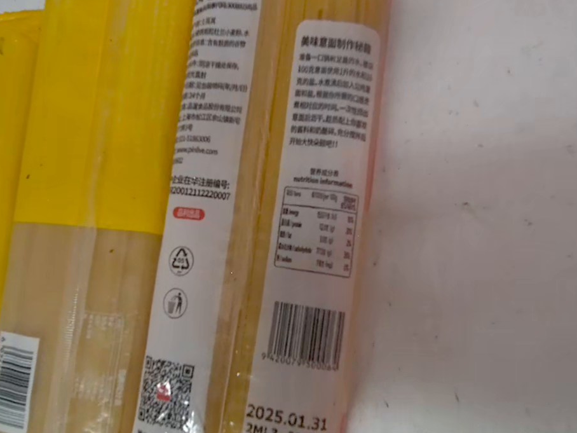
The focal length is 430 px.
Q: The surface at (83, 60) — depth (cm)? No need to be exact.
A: Somewhere near 19 cm.
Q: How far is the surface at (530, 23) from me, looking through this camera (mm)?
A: The surface at (530, 23) sits about 181 mm away.
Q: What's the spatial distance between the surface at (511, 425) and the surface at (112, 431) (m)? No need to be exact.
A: Roughly 0.15 m in a straight line.
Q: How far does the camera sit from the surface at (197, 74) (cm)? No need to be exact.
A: The camera is 18 cm from the surface at (197, 74).
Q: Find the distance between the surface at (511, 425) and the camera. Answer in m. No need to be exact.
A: Looks like 0.16 m.
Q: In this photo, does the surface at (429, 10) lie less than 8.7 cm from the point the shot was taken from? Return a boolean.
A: false
